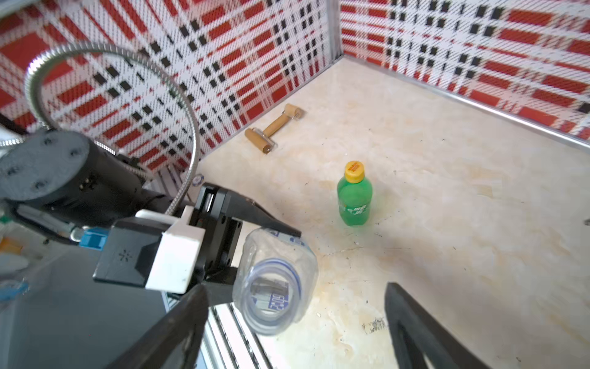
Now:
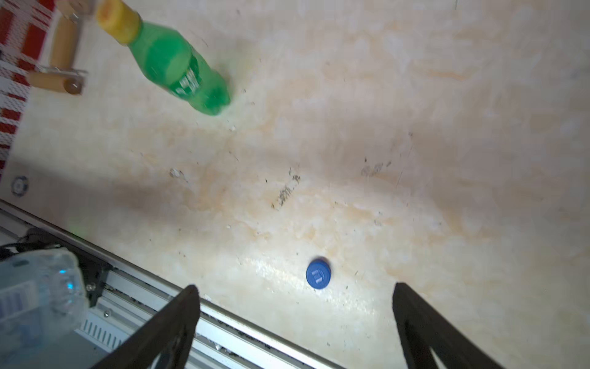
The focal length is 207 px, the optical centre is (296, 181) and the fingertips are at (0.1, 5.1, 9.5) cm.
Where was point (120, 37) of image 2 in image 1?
[351, 179]
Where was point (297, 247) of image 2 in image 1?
out of view
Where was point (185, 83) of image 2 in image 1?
[356, 209]
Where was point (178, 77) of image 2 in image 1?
[356, 204]
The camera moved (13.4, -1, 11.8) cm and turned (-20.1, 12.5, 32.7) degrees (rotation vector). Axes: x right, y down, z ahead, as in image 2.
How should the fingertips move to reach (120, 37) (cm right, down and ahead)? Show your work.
Same point in image 1: (351, 179)
Lens distortion: small
Without the rotation = (351, 179) rotated by (20.1, -12.5, -32.7) degrees = (278, 89)
Shift in x = 278 - 120 = 158 px
Pixels from centre = 278 - 296 = -18 px
Depth = (focal length * move right - pixels from centre * move ahead) / shift = (207 * 13.4 - (-18) * 11.8) / 158 = (2773.8 - (-212.4)) / 158 = 2986.2 / 158 = 18.9 cm
Right of the camera: about -16.2 cm
Down from the camera: about -12.3 cm
Offset = (right, down, depth) - fingertips = (-16.2, -12.3, 18.9) - (0.1, 5.1, 9.5) = (-16.3, -17.4, 9.4) cm
Between the fingers? no
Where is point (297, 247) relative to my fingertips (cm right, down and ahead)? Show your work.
Same point in image 1: out of view, so can't triangulate
Estimated depth: about 28.5 cm
Right of the camera: about 0.1 cm
Down from the camera: about 8.5 cm
Offset = (right, down, depth) - fingertips = (0.1, 8.5, 28.5) - (0.1, 5.1, 9.5) = (0.0, 3.4, 19.0) cm
Between the fingers? no
